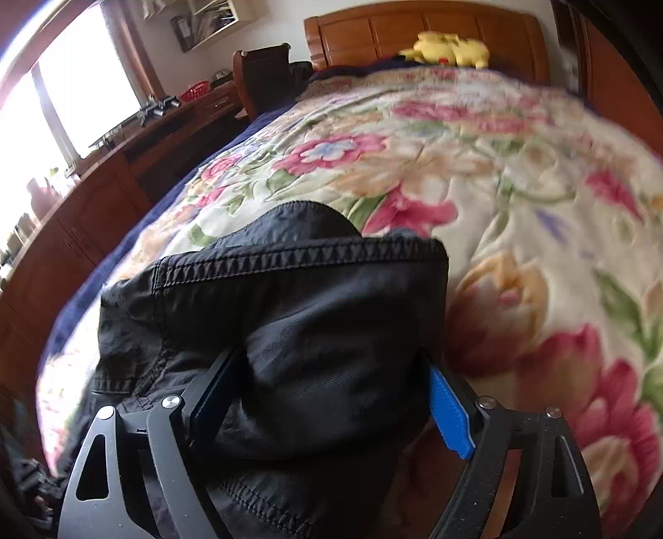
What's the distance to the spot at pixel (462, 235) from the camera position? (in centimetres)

about 22.3 centimetres

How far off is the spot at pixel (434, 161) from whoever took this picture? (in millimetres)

about 322 millimetres

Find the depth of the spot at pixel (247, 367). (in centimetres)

about 10.2 centimetres

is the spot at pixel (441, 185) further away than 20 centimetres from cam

yes

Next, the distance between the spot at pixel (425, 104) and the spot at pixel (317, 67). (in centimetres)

about 109.1 centimetres

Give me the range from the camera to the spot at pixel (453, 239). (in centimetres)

about 22.2 centimetres

